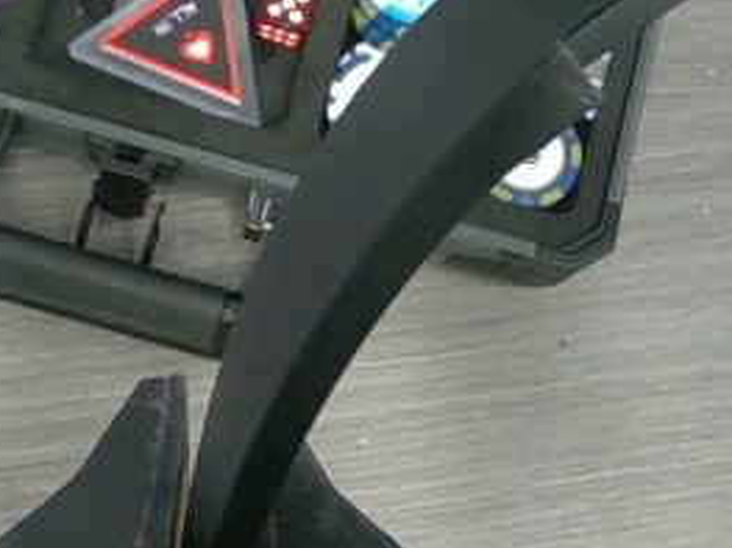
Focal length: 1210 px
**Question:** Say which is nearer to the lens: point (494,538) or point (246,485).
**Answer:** Point (246,485)

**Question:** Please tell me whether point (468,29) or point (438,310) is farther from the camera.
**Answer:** Point (438,310)

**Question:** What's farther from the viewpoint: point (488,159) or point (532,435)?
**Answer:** Point (532,435)

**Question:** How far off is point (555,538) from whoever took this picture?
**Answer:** Roughly 454 mm

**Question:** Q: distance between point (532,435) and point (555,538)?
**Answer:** Roughly 38 mm

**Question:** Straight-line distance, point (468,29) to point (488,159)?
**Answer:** Roughly 11 mm

